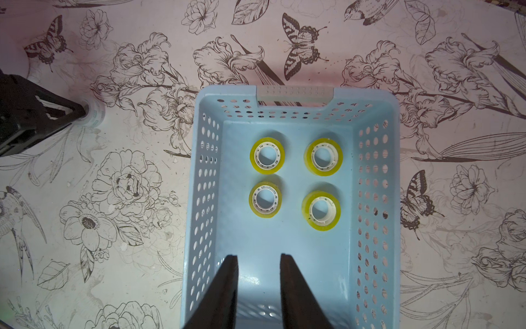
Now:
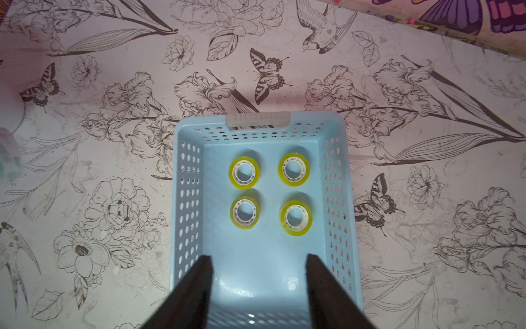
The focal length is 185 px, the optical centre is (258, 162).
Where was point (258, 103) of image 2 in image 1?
[287, 78]
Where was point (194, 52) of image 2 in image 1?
[217, 13]
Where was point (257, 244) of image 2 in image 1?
[275, 234]
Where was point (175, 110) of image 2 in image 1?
[193, 79]
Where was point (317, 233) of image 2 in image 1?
[343, 229]
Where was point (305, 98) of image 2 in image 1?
[342, 76]
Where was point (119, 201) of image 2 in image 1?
[129, 175]
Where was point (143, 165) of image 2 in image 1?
[155, 138]
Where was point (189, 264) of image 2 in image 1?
[203, 251]
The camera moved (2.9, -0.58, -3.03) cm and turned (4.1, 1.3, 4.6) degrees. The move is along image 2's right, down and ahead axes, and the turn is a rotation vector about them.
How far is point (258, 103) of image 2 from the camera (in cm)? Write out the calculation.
In image 1: (287, 78)
Lens distortion: small, but non-square pixels can throw off triangulation
Depth by eye ≈ 31.8 cm
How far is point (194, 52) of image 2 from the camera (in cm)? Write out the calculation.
In image 1: (217, 13)
Lens distortion: small, but non-square pixels can throw off triangulation
Depth by eye ≈ 33.4 cm
